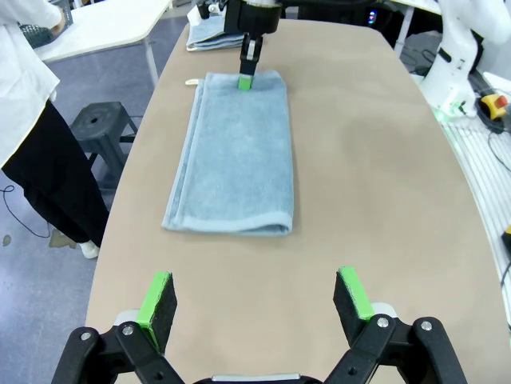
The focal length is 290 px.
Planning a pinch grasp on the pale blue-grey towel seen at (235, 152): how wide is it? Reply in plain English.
About 17.5 cm across.

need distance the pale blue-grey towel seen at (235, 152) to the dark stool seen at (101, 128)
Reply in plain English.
That's roughly 101.4 cm.

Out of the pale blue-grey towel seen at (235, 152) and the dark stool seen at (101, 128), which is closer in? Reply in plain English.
Should be the pale blue-grey towel.

